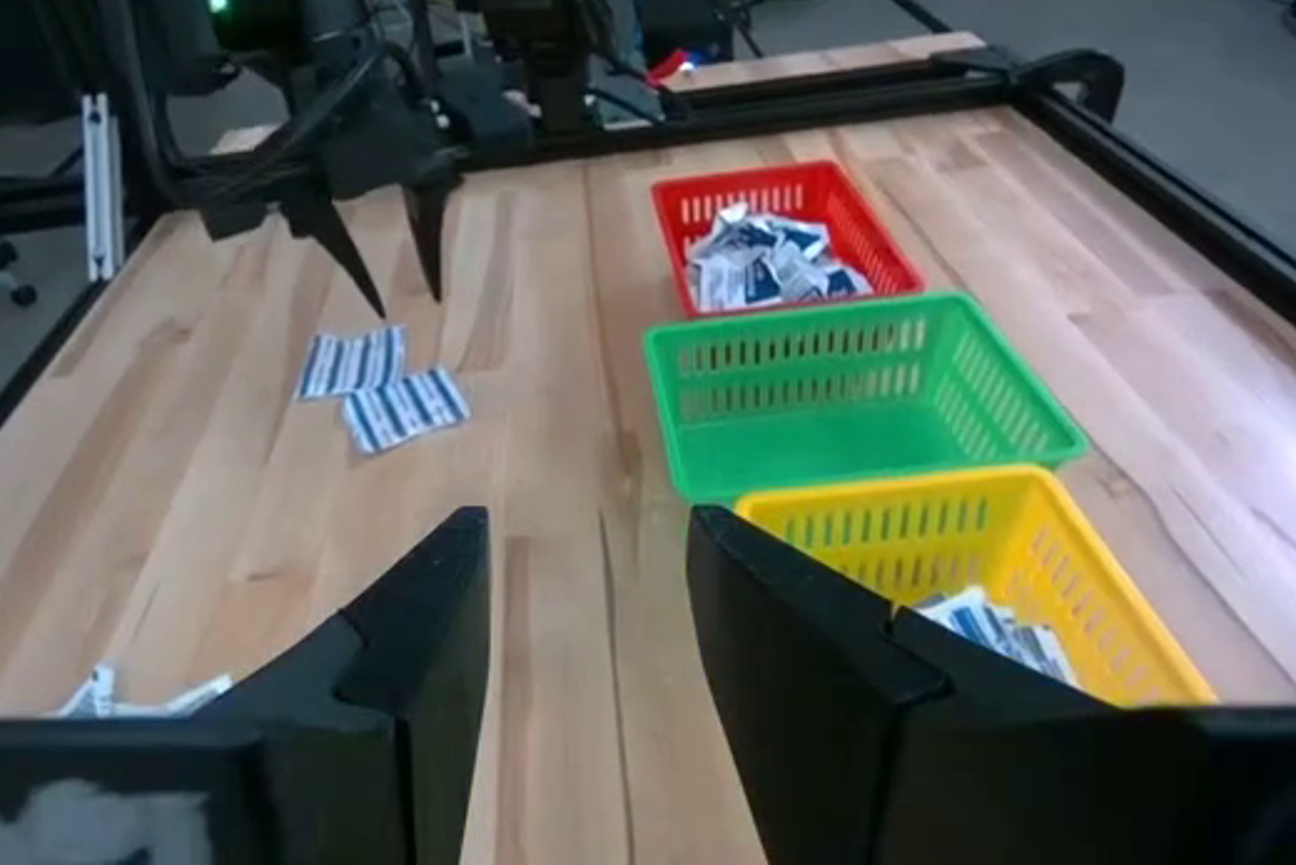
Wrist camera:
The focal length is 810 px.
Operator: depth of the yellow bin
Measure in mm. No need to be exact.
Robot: 302
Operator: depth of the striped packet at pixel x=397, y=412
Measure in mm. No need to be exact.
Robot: 453
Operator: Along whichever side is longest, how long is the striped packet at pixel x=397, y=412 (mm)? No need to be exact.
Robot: 63
